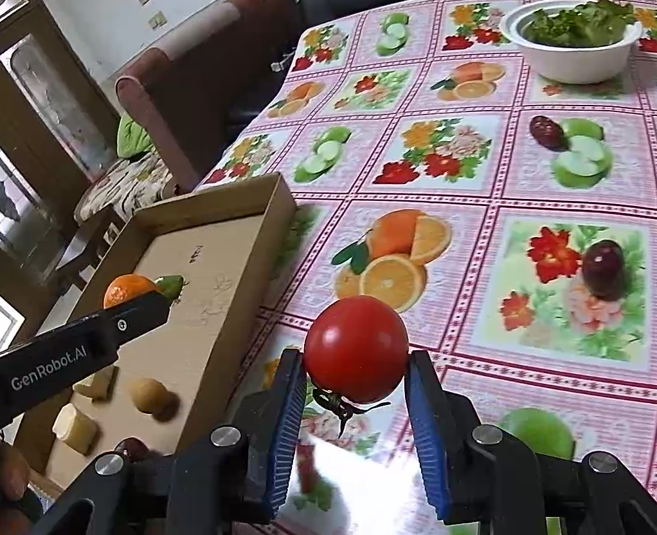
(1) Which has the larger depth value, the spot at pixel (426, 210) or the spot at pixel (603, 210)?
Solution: the spot at pixel (426, 210)
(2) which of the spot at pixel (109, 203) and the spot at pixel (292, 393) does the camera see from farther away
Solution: the spot at pixel (109, 203)
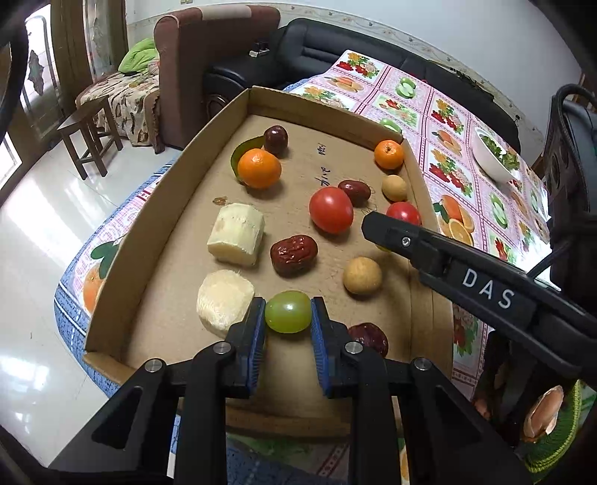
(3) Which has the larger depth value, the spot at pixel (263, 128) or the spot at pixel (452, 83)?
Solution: the spot at pixel (452, 83)
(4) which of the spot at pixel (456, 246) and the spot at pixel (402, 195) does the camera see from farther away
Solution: the spot at pixel (402, 195)
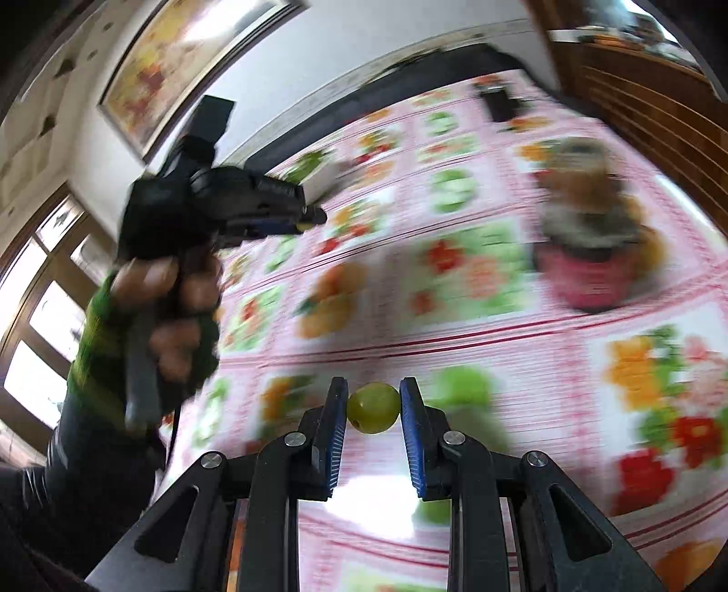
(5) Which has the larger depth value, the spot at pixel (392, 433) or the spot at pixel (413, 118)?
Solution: the spot at pixel (413, 118)
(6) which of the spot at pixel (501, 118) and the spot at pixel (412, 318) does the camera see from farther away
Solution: the spot at pixel (501, 118)
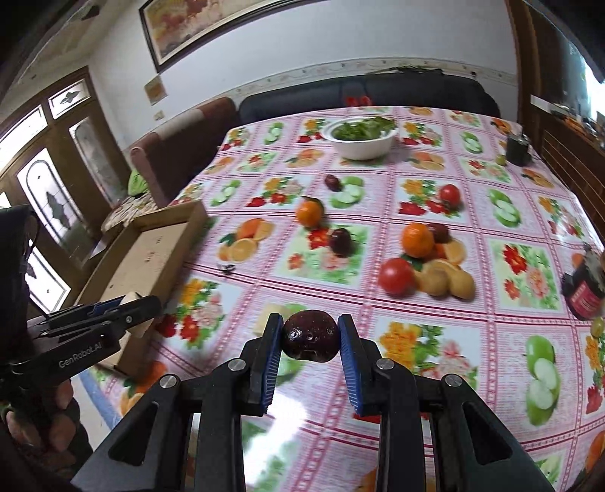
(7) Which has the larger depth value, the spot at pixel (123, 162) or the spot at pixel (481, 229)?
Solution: the spot at pixel (123, 162)
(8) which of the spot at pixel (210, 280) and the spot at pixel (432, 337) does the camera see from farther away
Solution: the spot at pixel (210, 280)
